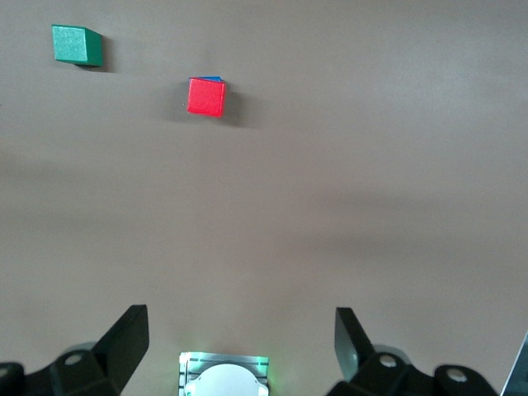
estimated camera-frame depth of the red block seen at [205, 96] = 46.6 centimetres.
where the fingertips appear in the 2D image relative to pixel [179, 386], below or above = Above.
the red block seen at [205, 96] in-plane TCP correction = Left by 7.4 centimetres, up by 17.3 centimetres.
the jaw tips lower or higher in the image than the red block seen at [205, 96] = Lower.
